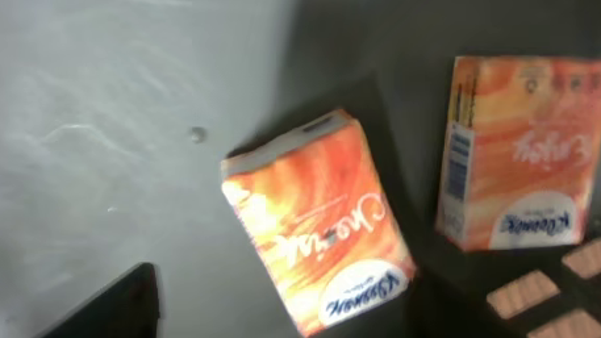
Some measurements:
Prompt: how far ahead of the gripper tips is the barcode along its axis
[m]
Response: 0.074

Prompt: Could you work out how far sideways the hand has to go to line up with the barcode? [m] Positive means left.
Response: -0.070

